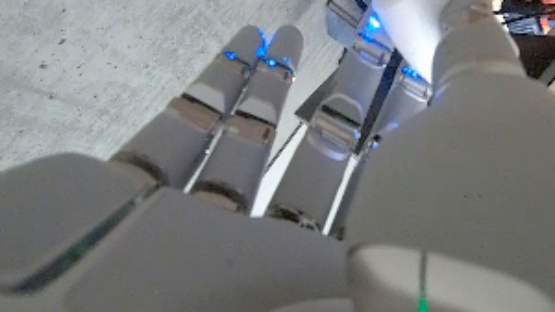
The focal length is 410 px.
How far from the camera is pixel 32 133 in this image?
0.590 metres

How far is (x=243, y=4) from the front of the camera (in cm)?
80.9

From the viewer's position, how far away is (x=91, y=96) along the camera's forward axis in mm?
636

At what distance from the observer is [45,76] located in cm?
53.9

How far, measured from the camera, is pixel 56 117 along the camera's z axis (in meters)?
0.604

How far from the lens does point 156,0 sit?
0.603 meters

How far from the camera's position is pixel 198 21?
0.725 metres

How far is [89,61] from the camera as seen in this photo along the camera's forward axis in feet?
1.900
